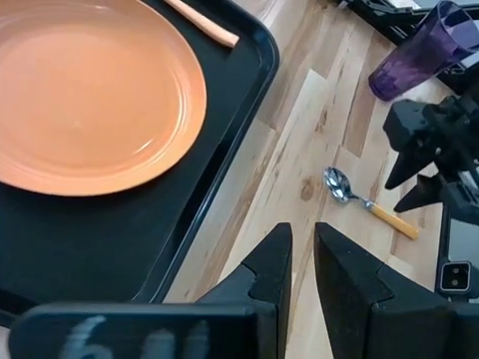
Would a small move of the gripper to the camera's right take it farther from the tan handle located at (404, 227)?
No
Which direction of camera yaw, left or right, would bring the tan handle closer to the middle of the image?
Right
